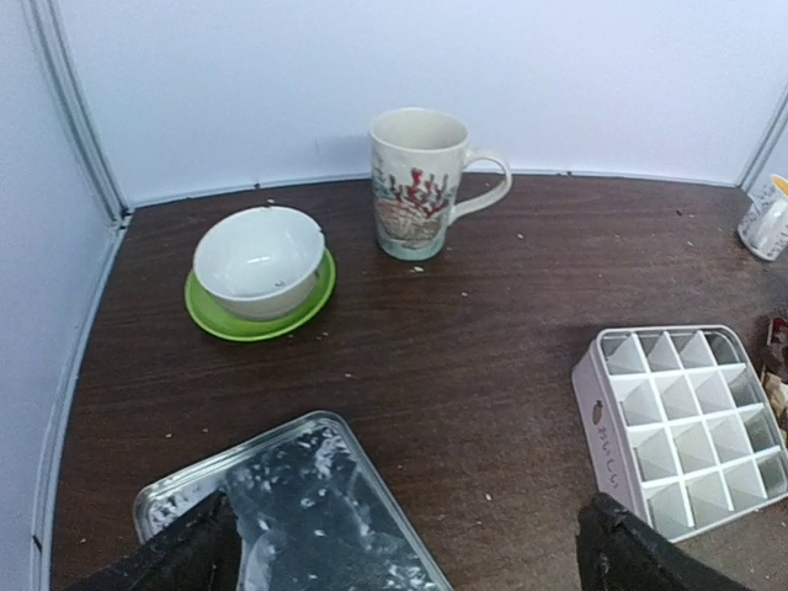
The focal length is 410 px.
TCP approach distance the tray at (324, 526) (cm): 11
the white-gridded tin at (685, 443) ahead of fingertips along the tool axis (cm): 14
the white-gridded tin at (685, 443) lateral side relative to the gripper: right
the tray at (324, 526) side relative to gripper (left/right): left
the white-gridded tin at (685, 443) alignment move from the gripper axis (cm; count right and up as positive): (23, -13)
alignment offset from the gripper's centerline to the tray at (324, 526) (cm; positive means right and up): (-6, -16)
